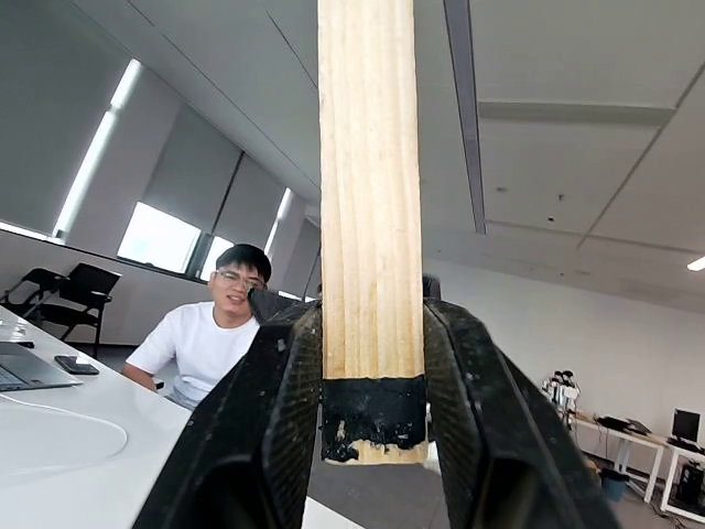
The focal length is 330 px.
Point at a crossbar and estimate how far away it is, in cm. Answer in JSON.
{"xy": [369, 165], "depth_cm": 9.4}
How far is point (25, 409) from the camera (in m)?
0.657
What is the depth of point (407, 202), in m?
0.093
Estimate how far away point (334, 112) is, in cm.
9.6
